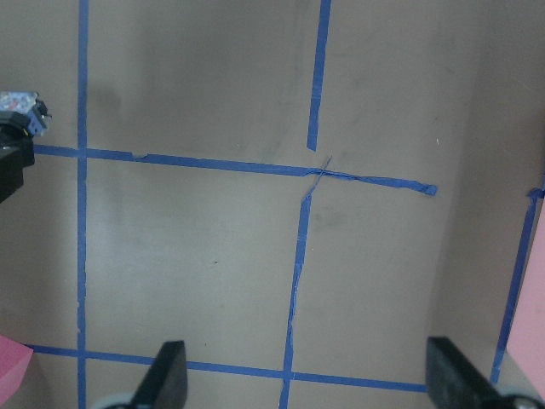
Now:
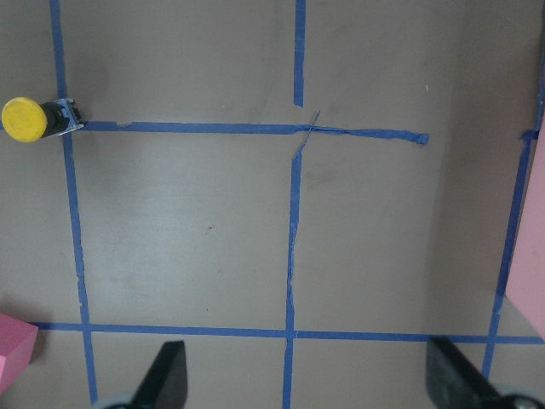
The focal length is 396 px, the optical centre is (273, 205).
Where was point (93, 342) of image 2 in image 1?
[87, 369]
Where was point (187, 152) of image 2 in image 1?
[199, 186]
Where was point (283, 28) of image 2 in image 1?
[301, 75]
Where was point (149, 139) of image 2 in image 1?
[162, 171]
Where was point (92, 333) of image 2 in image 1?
[87, 360]
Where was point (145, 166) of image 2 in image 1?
[156, 197]
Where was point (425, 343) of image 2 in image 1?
[423, 394]
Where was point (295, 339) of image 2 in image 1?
[292, 381]
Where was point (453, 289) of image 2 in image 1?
[454, 340]
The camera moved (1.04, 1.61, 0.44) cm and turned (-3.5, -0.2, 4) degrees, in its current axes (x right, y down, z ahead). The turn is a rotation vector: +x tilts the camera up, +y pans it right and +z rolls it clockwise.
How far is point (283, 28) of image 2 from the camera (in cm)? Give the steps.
Match in image 1: (301, 75)
Lens distortion: small
Corrected for the turn = (301, 75) rotated by (3.5, 0.2, -4) degrees = (293, 46)
Parallax in y = 46 − 28 = 18 px
Pixels from centre = 46 − 205 = -159 px
Depth = (focal length × move down − pixels from centre × move ahead) / parallax = (396 × 1.61 − (-159) × 0.44) / 18 = (637.56 − (-69.96)) / 18 = 707.52 / 18 = 39.3 cm
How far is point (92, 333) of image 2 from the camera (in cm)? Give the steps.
Match in image 1: (87, 360)
Lens distortion: small
Corrected for the turn = (87, 360) rotated by (3.5, 0.2, -4) degrees = (103, 345)
Parallax in y = 345 − 333 = 12 px
Pixels from centre = 345 − 205 = 140 px
Depth = (focal length × move down − pixels from centre × move ahead) / parallax = (396 × 1.61 − 140 × 0.44) / 12 = (637.56 − 61.6) / 12 = 575.96 / 12 = 48.0 cm
